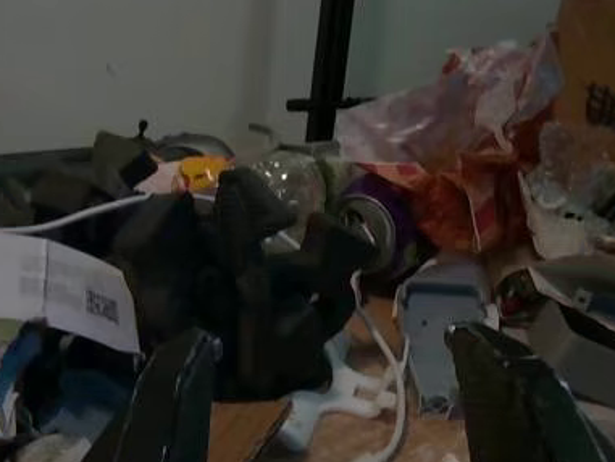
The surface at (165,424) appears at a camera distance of 7.8 cm.
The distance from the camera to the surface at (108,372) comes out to 27.0 cm.
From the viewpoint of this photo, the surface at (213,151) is 56.6 cm away.
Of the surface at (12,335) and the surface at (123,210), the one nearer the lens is the surface at (12,335).
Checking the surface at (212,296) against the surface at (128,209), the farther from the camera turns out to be the surface at (128,209).
